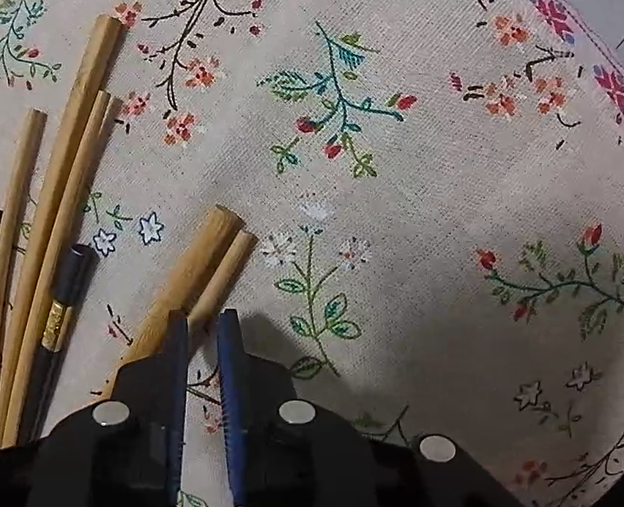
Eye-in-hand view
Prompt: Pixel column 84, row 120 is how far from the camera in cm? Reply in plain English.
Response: Close to 12.7 cm.

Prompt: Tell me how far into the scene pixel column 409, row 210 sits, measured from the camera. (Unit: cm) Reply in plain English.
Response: 12.1 cm.

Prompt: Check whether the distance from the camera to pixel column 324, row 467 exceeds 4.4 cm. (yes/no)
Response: Yes.

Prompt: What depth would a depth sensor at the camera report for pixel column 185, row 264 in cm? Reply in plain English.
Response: Its depth is about 12.7 cm.

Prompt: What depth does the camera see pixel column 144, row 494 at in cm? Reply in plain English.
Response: Around 6.2 cm.

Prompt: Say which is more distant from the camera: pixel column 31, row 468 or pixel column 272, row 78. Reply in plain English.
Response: Pixel column 272, row 78 is further.

